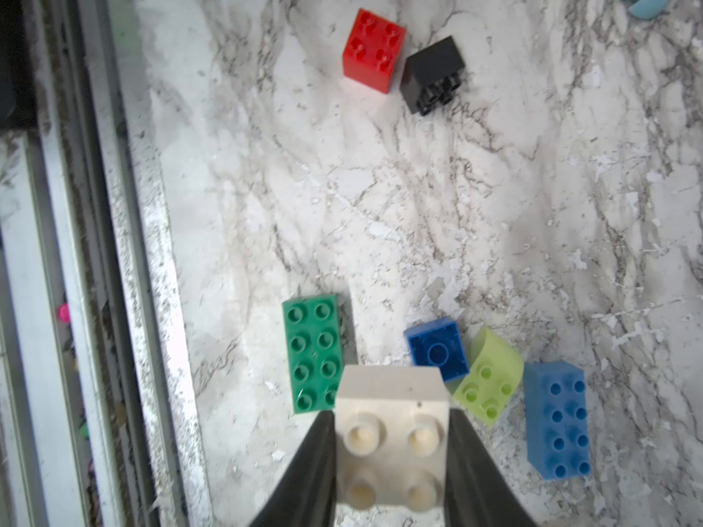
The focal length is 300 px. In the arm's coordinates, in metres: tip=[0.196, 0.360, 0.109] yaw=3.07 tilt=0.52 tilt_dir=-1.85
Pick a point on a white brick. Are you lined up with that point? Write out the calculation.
White brick: at (393, 437)
Going straight down, the gripper lands at: (384, 430)
Offset right in the image ≈ 0.001 m
Offset up in the image ≈ 0.005 m (measured in the arm's xy plane; from this camera angle, the point appears below the landing spot)
Image right, in the arm's axes = (cos(yaw), sin(yaw)) = (cos(3.07), sin(3.07)) = (-0.997, 0.072)
Image up, in the arm's axes = (-sin(yaw), cos(yaw)) = (-0.072, -0.997)
Move = offset right · image right + offset up · image up = 0.001 · (-0.997, 0.072) + 0.005 · (-0.072, -0.997) = (-0.001, -0.005) m
Target = tip + move = (0.196, 0.360) + (-0.001, -0.005) = (0.195, 0.355) m
Distance to move = √((-0.001)² + (-0.005)²) = 0.005 m
Lined up (within 0.02 m)? 0.005 < 0.02, so yes
